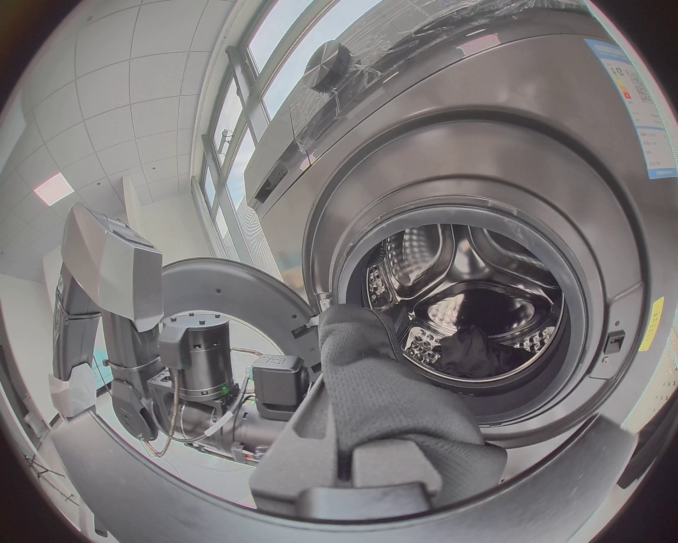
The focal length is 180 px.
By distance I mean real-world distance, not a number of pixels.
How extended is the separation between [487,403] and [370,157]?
0.365 metres

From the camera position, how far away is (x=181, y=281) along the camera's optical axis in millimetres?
237

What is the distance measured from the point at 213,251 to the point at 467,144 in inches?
150.73

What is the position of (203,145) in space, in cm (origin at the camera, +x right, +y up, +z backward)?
(-208.8, 192.2, -206.4)

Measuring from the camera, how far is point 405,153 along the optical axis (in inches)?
5.41

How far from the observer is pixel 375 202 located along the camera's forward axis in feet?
0.592

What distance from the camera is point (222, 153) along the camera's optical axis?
6.016 ft

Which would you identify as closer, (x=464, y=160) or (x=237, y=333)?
(x=464, y=160)

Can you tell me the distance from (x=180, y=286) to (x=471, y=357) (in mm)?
542

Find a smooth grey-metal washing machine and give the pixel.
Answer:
(495, 141)

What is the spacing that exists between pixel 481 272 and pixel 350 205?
0.355 metres

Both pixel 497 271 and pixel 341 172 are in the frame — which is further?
pixel 497 271

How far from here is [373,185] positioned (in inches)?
6.80

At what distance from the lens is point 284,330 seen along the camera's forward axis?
285mm

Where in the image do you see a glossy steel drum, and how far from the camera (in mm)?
(452, 276), 411 mm

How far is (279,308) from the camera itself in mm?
282

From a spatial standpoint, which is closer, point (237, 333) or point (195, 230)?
point (237, 333)

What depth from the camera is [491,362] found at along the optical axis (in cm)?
27.0

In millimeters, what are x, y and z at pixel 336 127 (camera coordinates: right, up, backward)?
(-3, 146, -157)
